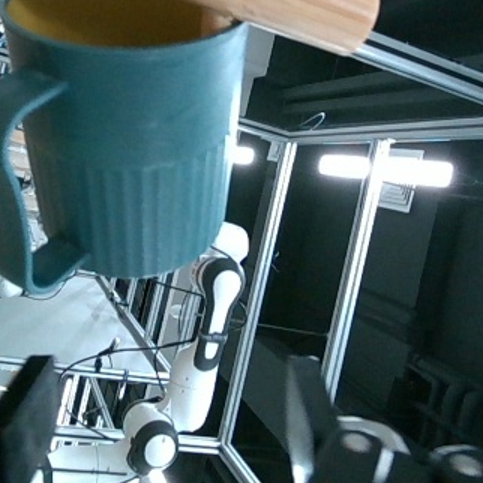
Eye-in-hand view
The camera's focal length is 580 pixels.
Input: am i left of the cup
A. No
B. Yes
Output: A. No
